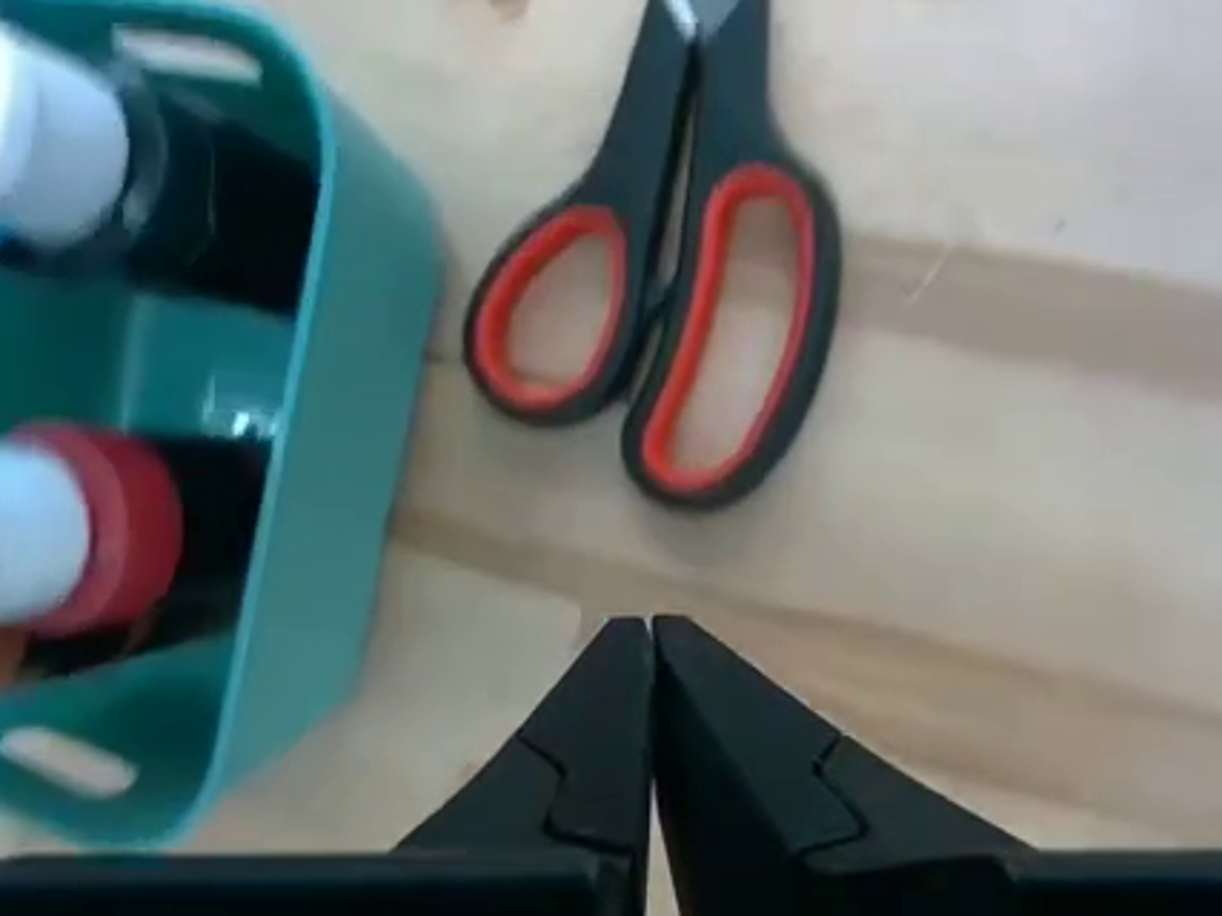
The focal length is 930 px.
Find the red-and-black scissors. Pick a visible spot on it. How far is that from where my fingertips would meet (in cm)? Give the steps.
Where the fingertips would meet: at (667, 665), depth: about 10.9 cm
Red-and-black scissors: at (725, 47), depth: about 17.9 cm
Ahead = object depth - fingertip depth = 17.9 - 10.9 = 7.0 cm
Right of the fingertips: about 1.8 cm
Down from the fingertips: about -10.7 cm
Total distance = sqrt(ahead^2 + right^2 + down^2) = sqrt(7.0^2 + 1.8^2 + (-10.7)^2) = 12.9 cm
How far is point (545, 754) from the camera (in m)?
0.071
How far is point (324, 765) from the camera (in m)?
0.226
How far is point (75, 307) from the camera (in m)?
0.223
